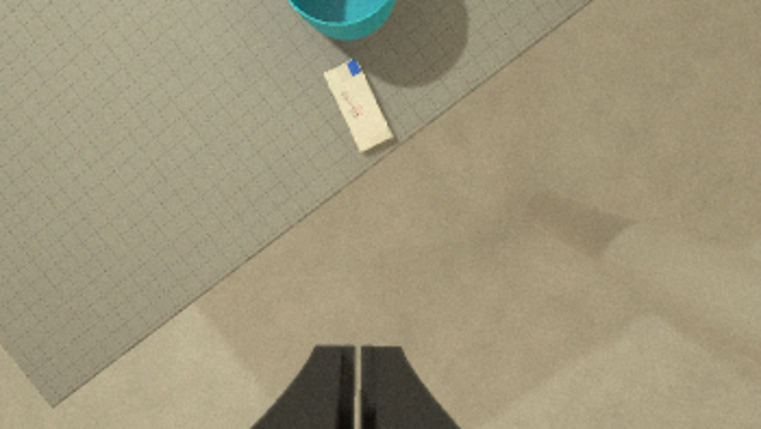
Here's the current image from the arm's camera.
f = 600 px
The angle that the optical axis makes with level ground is 83°.
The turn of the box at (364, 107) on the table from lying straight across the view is 65°.
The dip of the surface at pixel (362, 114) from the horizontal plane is 0°.
